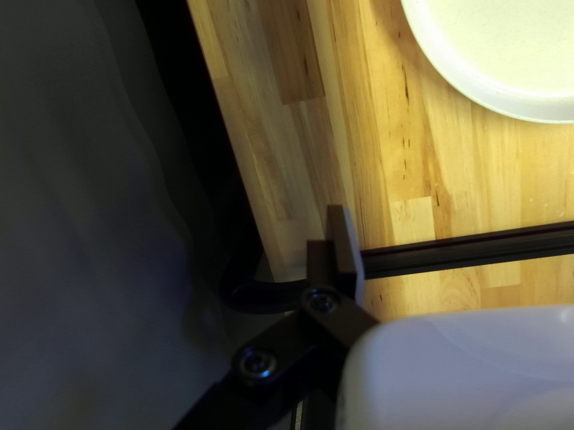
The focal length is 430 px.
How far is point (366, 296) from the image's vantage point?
40.9 centimetres

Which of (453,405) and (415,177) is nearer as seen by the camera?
(453,405)

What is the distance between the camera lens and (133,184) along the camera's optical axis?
392 mm

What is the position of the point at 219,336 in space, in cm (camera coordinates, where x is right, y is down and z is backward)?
(-7.9, 14.3, -49.8)

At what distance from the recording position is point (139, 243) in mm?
388

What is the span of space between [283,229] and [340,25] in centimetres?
17.3

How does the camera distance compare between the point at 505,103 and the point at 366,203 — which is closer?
the point at 505,103

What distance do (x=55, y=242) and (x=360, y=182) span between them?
23.5cm

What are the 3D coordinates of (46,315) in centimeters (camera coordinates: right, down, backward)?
(-16.1, 6.7, -28.5)

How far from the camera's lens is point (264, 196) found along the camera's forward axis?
14.60 inches

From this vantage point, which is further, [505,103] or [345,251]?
[505,103]

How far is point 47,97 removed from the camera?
311 mm

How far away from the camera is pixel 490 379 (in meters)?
0.07

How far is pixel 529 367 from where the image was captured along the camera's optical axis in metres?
0.07

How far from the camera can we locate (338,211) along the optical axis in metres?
0.14

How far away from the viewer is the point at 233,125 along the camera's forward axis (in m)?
0.34

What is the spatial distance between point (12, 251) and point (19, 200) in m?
0.03

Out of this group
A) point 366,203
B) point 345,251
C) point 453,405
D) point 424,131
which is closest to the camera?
point 453,405

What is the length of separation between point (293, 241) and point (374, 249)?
0.07m

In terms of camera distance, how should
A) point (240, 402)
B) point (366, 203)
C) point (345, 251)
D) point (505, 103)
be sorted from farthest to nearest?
point (366, 203) → point (505, 103) → point (345, 251) → point (240, 402)

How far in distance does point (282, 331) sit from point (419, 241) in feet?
0.97

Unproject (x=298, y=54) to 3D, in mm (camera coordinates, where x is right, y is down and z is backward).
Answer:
(8, -118, -315)

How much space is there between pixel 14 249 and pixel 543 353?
0.963 feet
